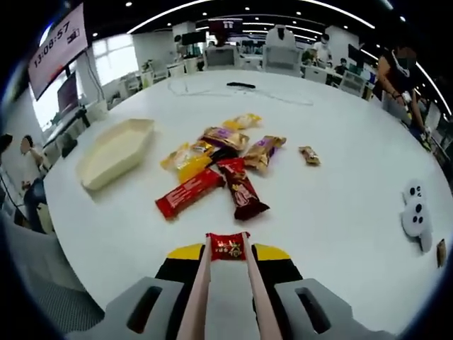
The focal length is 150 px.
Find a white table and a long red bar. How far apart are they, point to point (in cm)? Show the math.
White table: pixel (340, 212), depth ~ 15.0 cm
Long red bar: pixel (189, 193), depth ~ 16.9 cm
Offset across the image ~ 19.2 cm
Depth offset = 16.9 - 15.0 = 1.9 cm
Straight-line distance = sqrt(offset across the image**2 + depth offset**2) = sqrt(19.2**2 + 1.9**2) = 19.3 cm
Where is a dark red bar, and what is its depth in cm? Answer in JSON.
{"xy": [243, 196], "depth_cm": 16.2}
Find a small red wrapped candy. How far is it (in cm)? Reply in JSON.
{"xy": [227, 246], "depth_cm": 13.1}
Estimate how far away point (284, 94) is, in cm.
44.1
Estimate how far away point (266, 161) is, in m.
0.196
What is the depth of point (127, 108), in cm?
50.2
